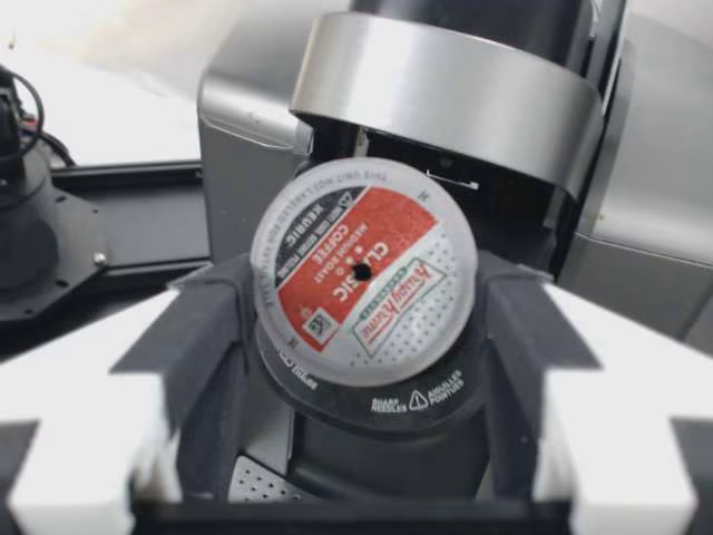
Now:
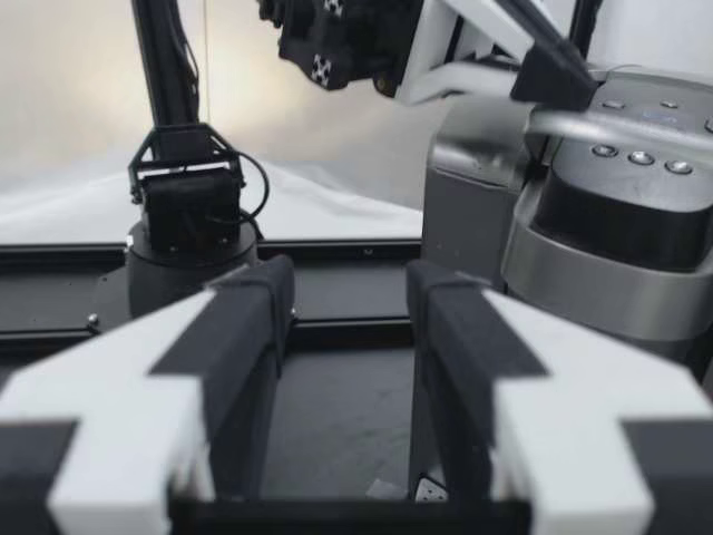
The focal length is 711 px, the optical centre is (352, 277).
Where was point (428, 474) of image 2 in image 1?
[247, 450]
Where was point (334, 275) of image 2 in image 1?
[160, 206]
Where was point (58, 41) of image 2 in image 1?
out of view
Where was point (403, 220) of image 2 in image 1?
hidden
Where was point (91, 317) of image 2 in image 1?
out of view
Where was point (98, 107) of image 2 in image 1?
out of view
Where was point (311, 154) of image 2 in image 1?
[136, 57]
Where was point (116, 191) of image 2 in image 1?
out of view
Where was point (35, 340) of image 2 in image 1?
out of view
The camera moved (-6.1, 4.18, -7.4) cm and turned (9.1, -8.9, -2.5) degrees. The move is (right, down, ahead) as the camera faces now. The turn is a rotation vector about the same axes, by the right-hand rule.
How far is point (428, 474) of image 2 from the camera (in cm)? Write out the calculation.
Match in image 1: (247, 450)
Lens distortion: small
With the camera's turn undone = (247, 450) rotated by (-9.1, 8.9, 2.5) degrees = (346, 570)
Disparity in y = 570 - 474 = 96 px
Pixels from centre = 570 - 277 = 293 px
Depth = (focal length * move down - pixels from centre * move ahead) / disparity = (711 * 4.18 - 293 * (-7.4)) / 96 = (2971.98 - (-2168.2)) / 96 = 5140.18 / 96 = 53.5 cm
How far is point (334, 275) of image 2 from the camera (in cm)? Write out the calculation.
Match in image 1: (160, 206)
Lens distortion: small
With the camera's turn undone = (160, 206) rotated by (-9.1, 8.9, 2.5) degrees = (276, 314)
Disparity in x = 276 - 334 = -58 px
Pixels from centre = 276 - 352 = -76 px
Depth = (focal length * move right - pixels from centre * move ahead) / disparity = (711 * (-6.1) - (-76) * (-7.4)) / (-58) = (-4337.1 - 562.4) / (-58) = -4899.5 / (-58) = 84.5 cm
